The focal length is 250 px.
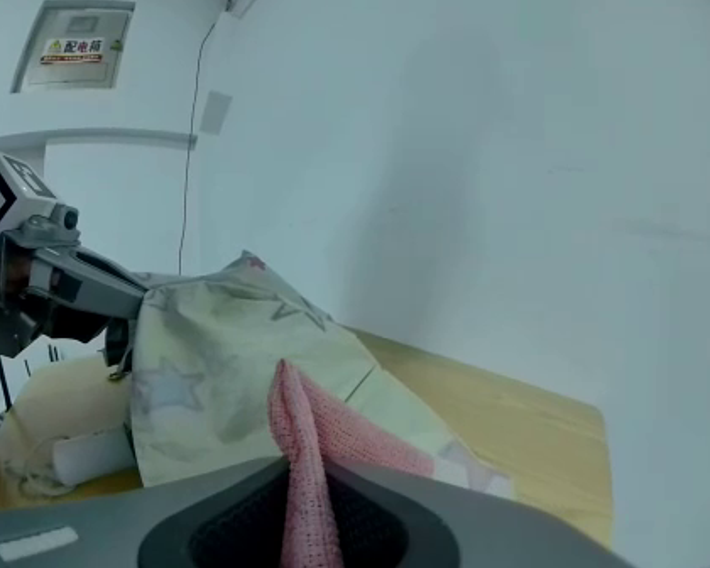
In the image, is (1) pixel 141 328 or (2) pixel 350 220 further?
(2) pixel 350 220

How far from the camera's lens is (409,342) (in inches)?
19.05

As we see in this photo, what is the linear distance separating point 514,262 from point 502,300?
2.24 inches

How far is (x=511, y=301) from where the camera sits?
1.201ft

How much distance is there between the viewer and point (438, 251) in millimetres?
443

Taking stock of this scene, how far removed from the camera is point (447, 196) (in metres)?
0.429

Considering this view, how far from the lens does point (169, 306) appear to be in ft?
0.520

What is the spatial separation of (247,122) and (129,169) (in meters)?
0.556

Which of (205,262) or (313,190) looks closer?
(313,190)

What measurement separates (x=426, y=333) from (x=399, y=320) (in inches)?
2.42

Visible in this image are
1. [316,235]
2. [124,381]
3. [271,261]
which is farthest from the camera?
[271,261]

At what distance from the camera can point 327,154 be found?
1.988 feet

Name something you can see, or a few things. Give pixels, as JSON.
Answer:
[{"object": "pink cloth", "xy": [306, 455]}, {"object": "umbrella", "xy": [215, 347]}]

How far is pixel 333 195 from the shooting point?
60.1 centimetres

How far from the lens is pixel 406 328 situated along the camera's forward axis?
1.606 ft

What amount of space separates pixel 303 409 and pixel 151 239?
48.05 inches

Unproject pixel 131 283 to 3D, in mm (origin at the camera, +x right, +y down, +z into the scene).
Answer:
(-187, -8, 167)

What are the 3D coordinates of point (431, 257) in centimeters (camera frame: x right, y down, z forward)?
(13.4, -4.7, 45.2)
